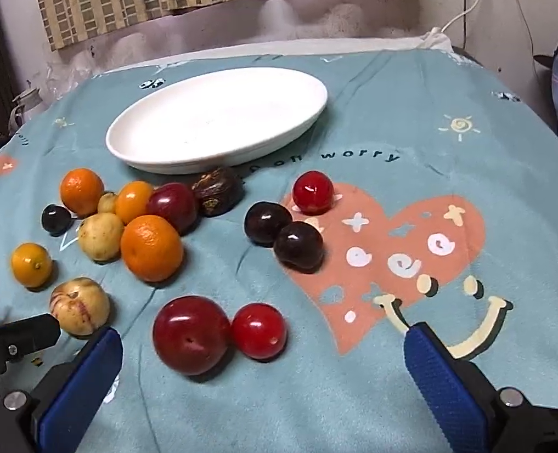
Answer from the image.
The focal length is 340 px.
(1) Can you tell how far the spot at pixel [206, 287] is from the camera? Round it. Say it as you would aloud.
Solution: Eight inches.
(2) Depth estimate for the spot at pixel [467, 317], please. Round it. Say it as you would aloud.
Solution: Six inches.
(3) Say how far the spot at pixel [467, 317] is from the spot at pixel [320, 347]. Round it. Say it as you would aloud.
Solution: Three inches.
(4) How much distance separates the camera from the spot at pixel [498, 45]? Round it. Say it as you would aloud.
Solution: Thirty-six inches.
(5) Depth-wise, which is further back, the spot at pixel [91, 146] or the spot at pixel [241, 258]?
Solution: The spot at pixel [91, 146].
